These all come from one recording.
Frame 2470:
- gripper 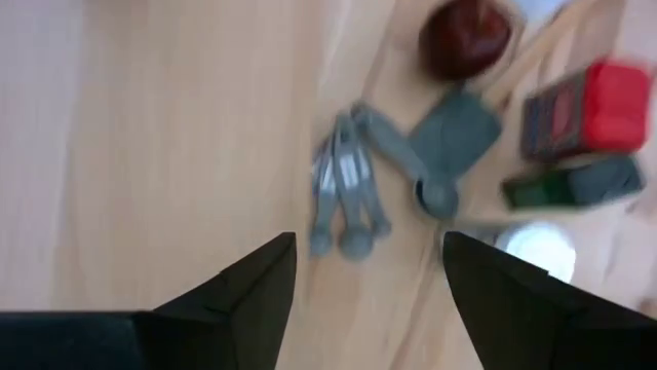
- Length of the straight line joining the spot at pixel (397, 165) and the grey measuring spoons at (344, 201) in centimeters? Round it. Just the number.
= 6
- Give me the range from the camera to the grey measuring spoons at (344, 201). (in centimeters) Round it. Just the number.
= 31
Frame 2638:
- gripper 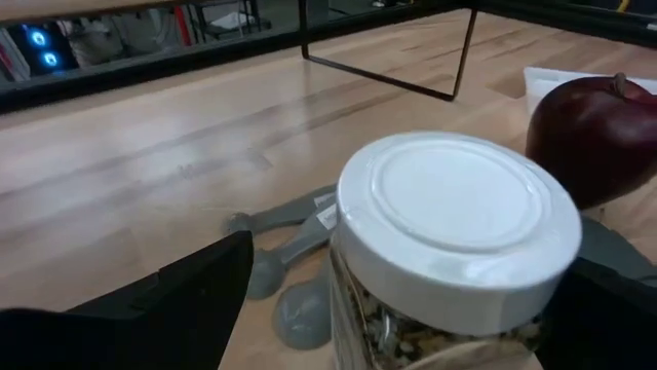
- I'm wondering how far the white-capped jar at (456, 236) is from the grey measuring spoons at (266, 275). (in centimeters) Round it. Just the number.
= 14
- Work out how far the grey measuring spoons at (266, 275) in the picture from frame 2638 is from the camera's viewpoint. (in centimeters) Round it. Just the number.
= 19
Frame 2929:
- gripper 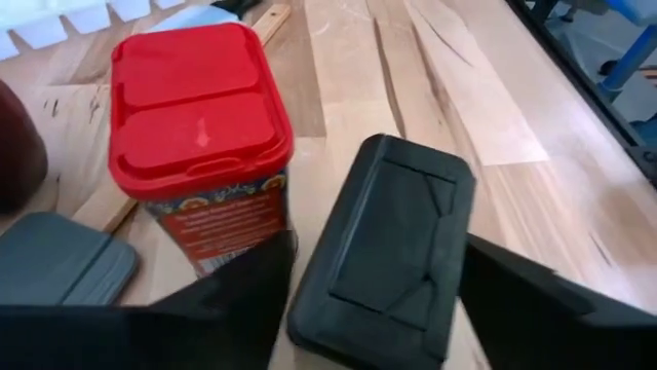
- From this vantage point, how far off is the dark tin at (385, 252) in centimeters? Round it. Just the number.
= 7
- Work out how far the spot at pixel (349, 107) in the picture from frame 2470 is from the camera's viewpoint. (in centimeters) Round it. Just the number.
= 32
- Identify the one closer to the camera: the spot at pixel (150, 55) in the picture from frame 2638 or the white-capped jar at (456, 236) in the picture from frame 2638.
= white-capped jar at (456, 236) in the picture from frame 2638
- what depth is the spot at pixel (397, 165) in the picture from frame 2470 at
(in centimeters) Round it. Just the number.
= 32
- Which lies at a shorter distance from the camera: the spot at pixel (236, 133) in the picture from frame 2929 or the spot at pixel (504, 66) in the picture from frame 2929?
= spot at pixel (236, 133) in the picture from frame 2929
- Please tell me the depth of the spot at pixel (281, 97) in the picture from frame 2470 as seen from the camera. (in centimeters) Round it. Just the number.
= 32
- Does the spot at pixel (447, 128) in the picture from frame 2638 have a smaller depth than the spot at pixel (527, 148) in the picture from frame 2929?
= No
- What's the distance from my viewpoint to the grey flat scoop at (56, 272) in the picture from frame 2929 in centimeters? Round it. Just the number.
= 14
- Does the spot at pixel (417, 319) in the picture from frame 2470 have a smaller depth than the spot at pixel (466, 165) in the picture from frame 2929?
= No
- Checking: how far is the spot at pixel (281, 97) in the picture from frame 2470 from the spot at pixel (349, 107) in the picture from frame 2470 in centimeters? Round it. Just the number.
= 7
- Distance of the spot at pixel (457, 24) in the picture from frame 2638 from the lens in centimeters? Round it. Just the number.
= 56
